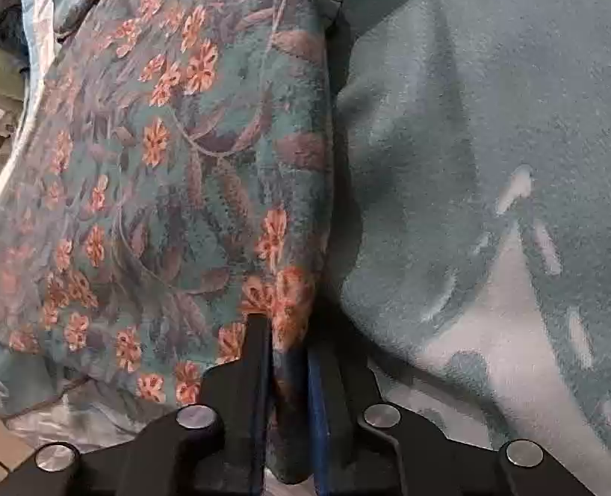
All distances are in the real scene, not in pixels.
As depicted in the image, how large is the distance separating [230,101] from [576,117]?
9.6 cm

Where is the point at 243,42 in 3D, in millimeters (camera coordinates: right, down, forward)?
(-20, -65, 135)

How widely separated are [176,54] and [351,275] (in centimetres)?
12.3

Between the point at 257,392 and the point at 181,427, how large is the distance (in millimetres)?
18

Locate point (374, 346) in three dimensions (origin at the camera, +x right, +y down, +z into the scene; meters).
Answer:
(0.015, 0.021, 0.098)

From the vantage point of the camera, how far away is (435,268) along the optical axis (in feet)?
0.30

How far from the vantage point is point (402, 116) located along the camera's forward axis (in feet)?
0.33

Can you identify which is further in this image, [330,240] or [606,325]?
[330,240]

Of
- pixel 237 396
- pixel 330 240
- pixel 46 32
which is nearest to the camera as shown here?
pixel 237 396

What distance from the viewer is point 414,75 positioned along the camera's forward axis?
0.10m

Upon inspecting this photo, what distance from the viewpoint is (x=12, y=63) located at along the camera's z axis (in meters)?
1.09

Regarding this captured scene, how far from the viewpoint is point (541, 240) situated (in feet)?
0.25

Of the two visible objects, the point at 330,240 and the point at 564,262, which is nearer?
the point at 564,262

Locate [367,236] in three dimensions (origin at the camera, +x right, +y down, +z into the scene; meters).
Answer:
(0.014, -0.003, 0.103)

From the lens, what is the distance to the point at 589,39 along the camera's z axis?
0.07 metres

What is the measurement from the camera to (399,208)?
0.10 m

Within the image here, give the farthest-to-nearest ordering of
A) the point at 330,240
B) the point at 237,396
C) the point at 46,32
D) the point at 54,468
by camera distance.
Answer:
the point at 46,32 > the point at 330,240 > the point at 237,396 > the point at 54,468

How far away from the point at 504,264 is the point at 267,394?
53 mm

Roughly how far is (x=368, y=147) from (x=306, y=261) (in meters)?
0.03

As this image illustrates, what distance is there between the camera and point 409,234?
9.6 cm

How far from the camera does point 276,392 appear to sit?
0.323 feet

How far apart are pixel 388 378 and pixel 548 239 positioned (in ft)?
0.15

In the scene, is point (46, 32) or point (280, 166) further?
point (46, 32)
